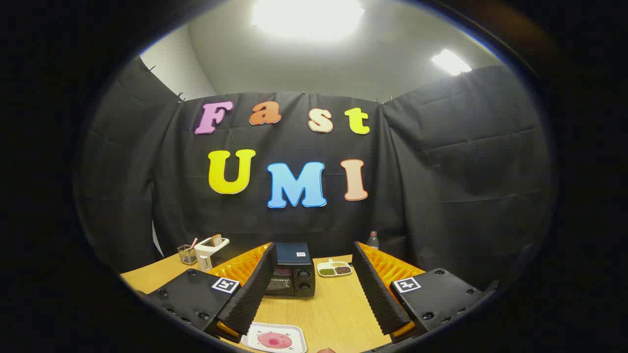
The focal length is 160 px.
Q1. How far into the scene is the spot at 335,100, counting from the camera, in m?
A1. 1.152 meters

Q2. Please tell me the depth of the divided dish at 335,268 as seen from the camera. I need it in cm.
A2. 66.1 centimeters

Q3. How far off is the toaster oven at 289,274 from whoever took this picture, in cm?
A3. 40.3 centimeters

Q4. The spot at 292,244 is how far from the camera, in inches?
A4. 24.2 inches

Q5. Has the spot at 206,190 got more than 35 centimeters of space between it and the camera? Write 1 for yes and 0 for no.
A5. 1

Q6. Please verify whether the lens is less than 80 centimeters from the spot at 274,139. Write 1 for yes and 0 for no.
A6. 0

